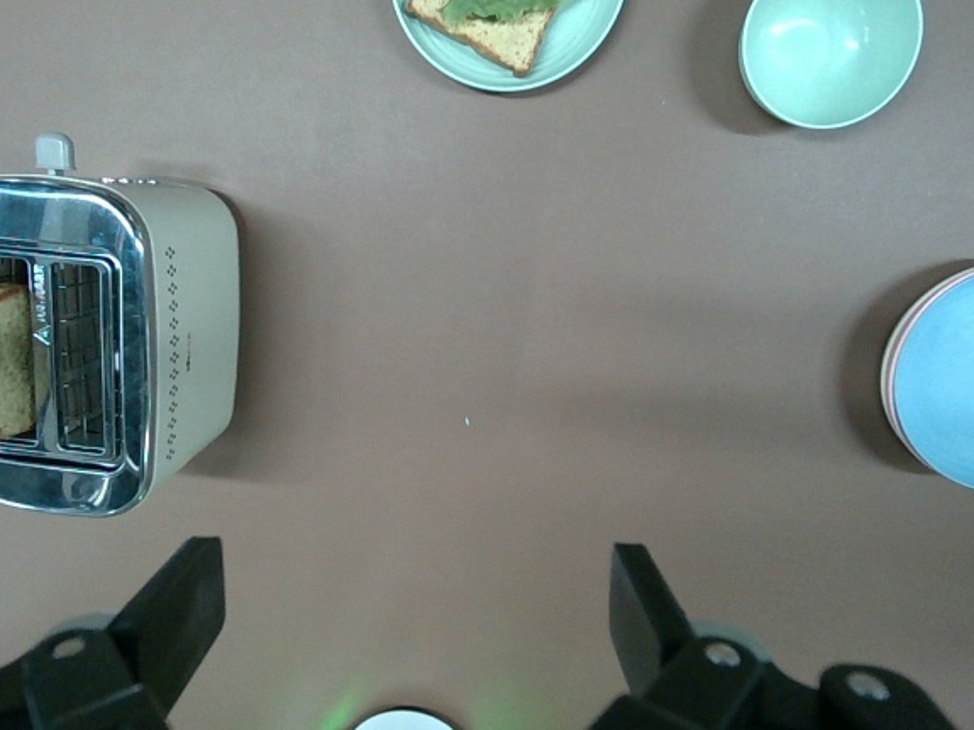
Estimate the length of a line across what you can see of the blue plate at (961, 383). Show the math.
True span ≈ 16.7 cm
Edges: (937, 285), (937, 473)
Span in the image = 473 - 285 = 188 px
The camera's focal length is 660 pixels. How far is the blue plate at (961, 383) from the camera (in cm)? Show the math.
Distance from the camera = focal length × true span / span in the image = 660 × 16.7 / 188 = 58.6 cm
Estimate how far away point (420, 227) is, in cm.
60.7
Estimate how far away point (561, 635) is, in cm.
67.6
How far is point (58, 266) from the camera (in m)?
0.454
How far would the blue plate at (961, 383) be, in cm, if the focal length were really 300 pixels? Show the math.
Distance from the camera = focal length × true span / span in the image = 300 × 16.7 / 188 = 26.6 cm
